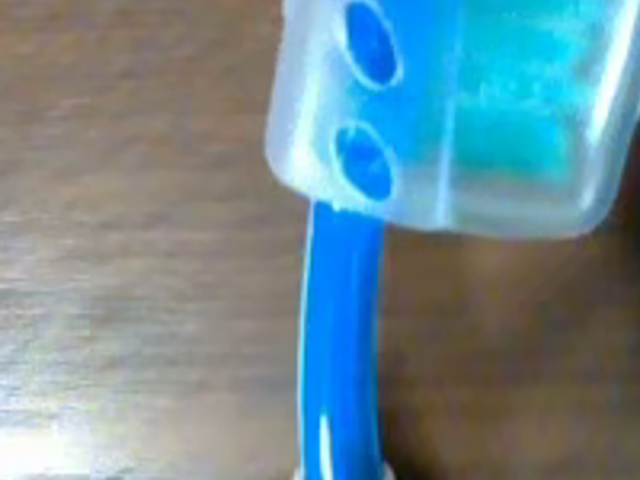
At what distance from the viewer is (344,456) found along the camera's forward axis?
84mm

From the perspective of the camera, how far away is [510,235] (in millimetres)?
73

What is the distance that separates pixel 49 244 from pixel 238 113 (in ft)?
0.070

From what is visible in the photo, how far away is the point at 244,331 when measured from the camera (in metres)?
0.091

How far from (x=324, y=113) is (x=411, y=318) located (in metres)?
0.023

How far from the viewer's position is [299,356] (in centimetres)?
9.1

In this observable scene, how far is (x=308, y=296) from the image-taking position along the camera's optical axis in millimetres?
82

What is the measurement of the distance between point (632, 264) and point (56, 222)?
4.9cm

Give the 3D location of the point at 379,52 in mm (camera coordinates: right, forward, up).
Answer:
(4, 69, 12)

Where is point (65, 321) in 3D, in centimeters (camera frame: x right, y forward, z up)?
(-2.3, 9.5, -0.7)

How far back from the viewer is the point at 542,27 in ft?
0.218

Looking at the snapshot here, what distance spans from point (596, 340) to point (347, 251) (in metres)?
0.023

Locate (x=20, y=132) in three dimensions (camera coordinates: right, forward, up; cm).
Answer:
(-2.5, 8.9, 0.9)

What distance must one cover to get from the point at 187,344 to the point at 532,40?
4.3 cm

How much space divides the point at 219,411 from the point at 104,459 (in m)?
0.013

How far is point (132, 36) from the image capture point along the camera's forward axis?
0.084m

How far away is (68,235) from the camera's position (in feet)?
0.300

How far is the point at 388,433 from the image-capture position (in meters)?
0.092
